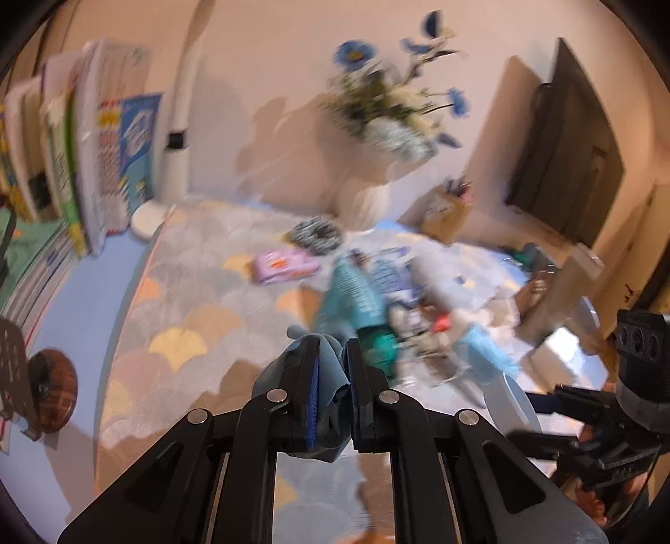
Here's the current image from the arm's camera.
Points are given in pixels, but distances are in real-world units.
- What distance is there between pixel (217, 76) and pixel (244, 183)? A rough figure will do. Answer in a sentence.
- The actual distance between pixel (217, 76) and pixel (244, 183) is close to 8 inches.
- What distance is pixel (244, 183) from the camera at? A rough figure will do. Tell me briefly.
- Pixel (244, 183) lies at roughly 18 inches from the camera.
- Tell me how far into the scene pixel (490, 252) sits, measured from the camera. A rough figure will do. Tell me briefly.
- Along the camera's viewing axis, pixel (490, 252) is 25 inches out.
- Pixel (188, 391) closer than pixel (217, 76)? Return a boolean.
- true
